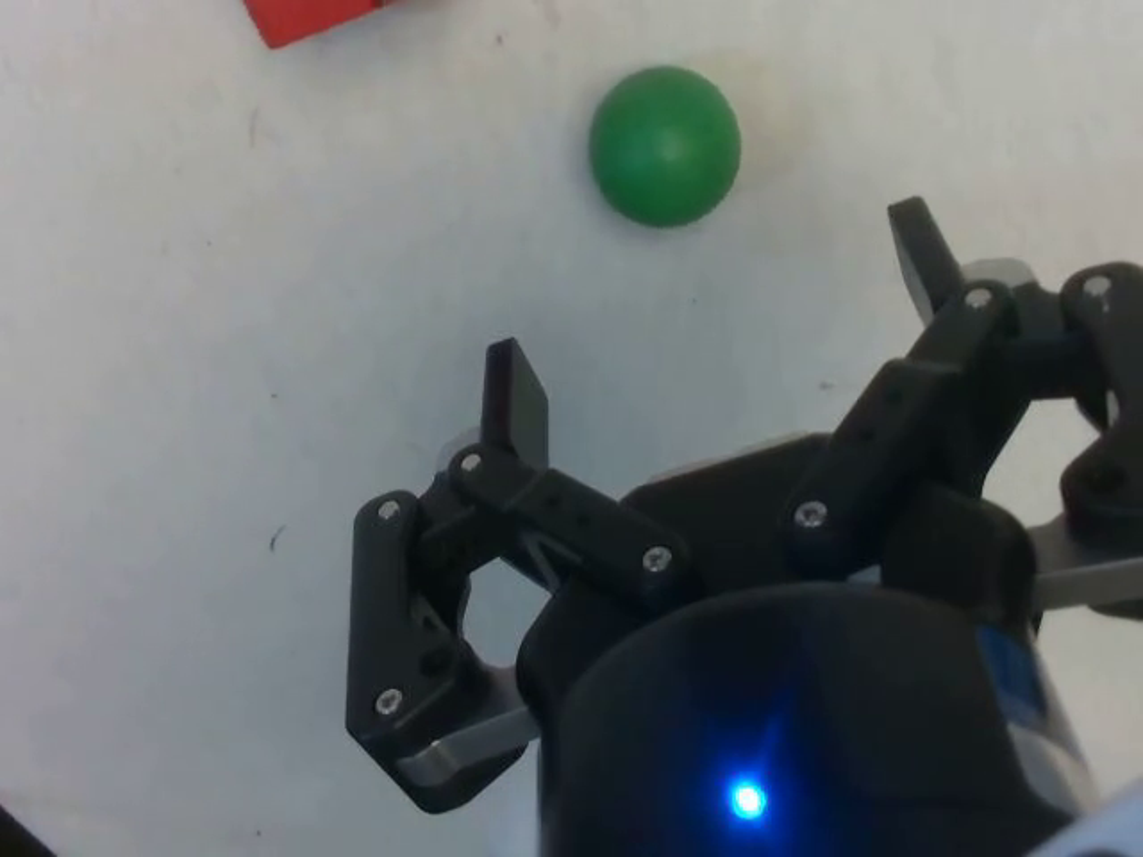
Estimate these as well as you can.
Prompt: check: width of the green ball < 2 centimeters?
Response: No

